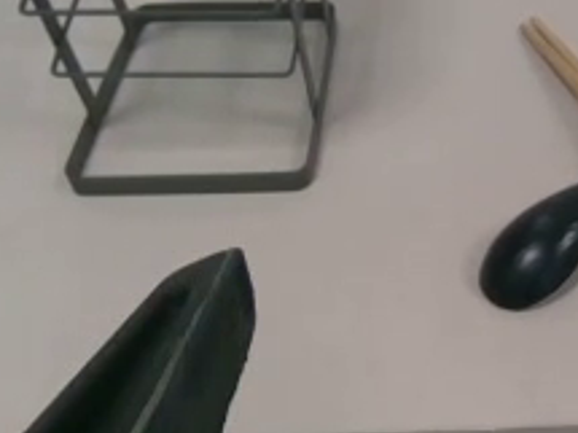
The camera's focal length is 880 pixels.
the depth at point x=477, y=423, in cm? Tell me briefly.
The distance between the lens and point x=477, y=423 is 31.6 cm.

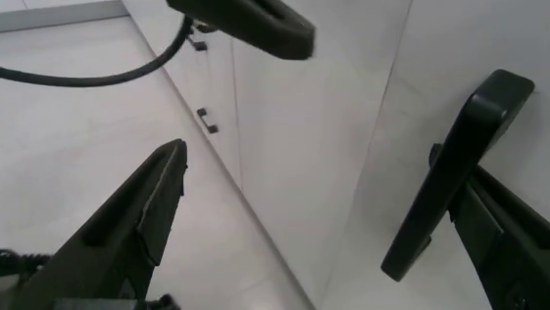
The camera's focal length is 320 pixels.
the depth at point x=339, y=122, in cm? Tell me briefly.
The distance between the lens and point x=339, y=122 is 34.8 cm.

